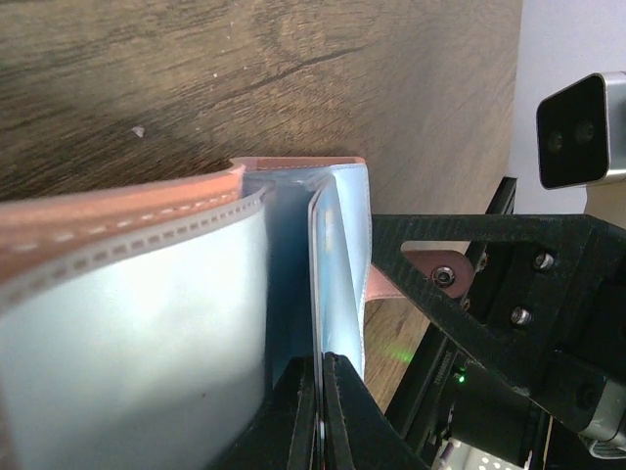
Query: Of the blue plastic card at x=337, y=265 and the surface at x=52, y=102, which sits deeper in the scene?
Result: the blue plastic card at x=337, y=265
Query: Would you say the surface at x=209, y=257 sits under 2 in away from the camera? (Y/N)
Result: N
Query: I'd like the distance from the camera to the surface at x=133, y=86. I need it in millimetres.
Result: 71 mm
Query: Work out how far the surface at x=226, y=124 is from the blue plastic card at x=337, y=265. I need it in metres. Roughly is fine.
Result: 0.05 m
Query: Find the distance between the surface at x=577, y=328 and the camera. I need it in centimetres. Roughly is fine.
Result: 13 cm
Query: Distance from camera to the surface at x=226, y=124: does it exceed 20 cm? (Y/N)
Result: N
